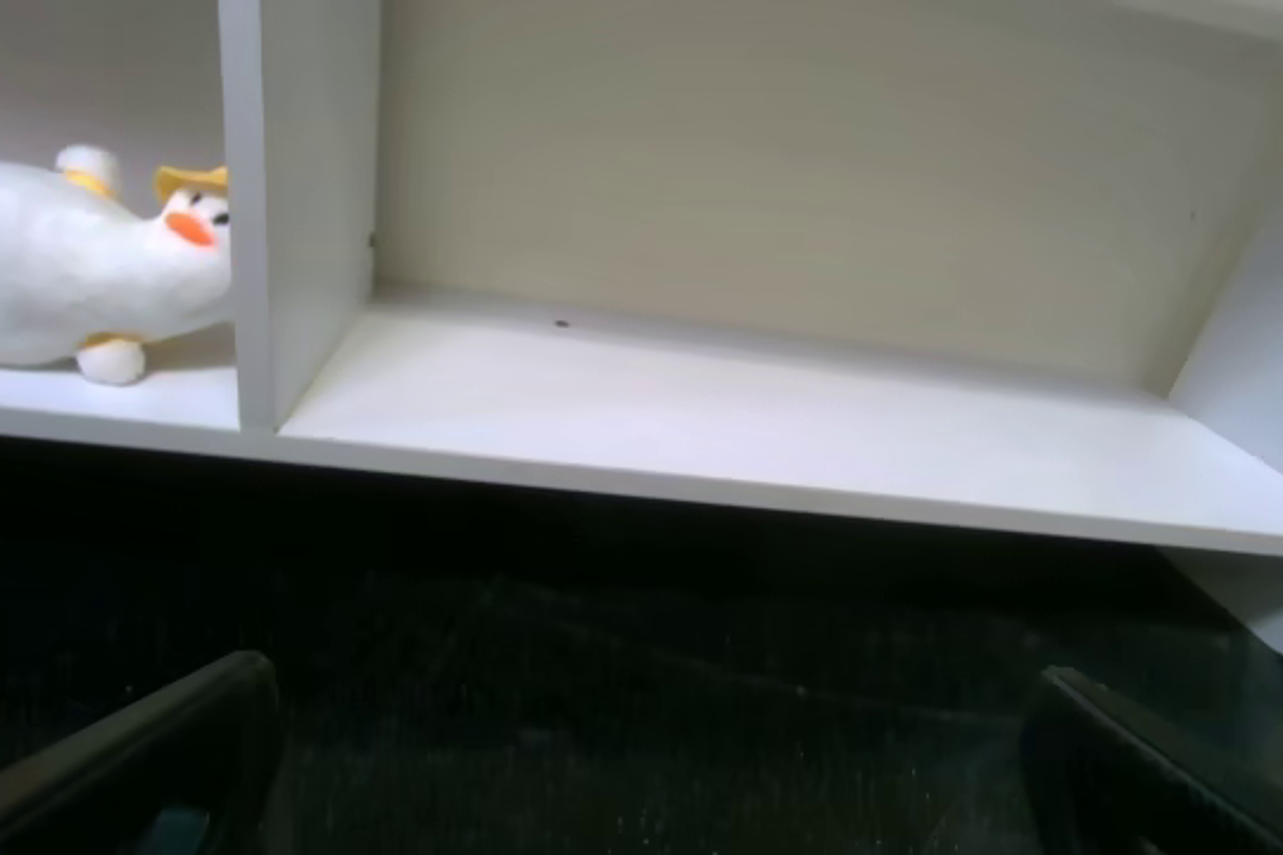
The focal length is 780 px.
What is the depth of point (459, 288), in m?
0.477
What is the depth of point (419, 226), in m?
0.458
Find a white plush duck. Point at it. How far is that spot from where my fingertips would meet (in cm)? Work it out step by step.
Where the fingertips would meet: pixel (654, 674), depth: about 9.9 cm
White plush duck: pixel (60, 262), depth: about 27.6 cm
Forward = object depth - fingertip depth = 27.6 - 9.9 = 17.7 cm
Right of the fingertips: about -21.2 cm
Down from the fingertips: about -9.2 cm
Total distance = sqrt(forward^2 + right^2 + down^2) = sqrt(17.7^2 + (-21.2)^2 + (-9.2)^2) = 29.1 cm
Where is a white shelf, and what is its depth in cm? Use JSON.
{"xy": [799, 416], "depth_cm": 38.8}
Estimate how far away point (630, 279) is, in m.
0.483
